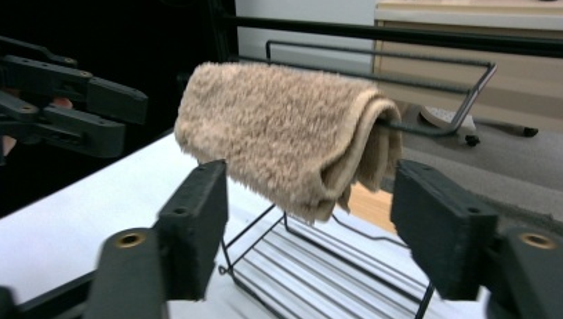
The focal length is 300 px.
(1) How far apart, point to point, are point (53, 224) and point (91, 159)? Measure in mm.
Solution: 1186
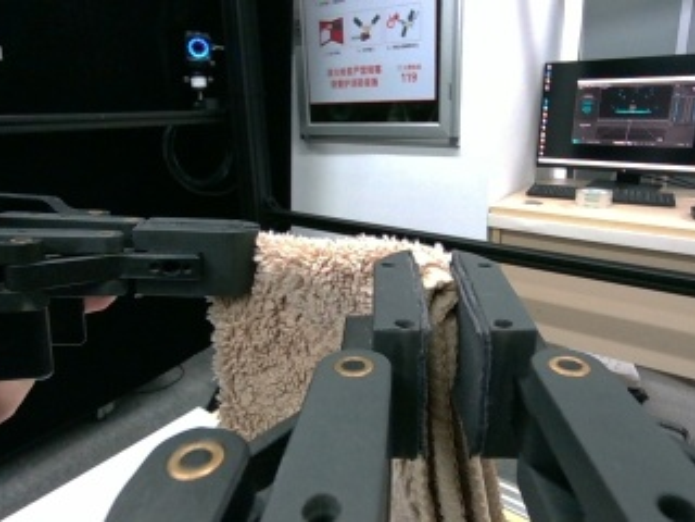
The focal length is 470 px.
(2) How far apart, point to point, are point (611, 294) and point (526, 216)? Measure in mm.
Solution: 327
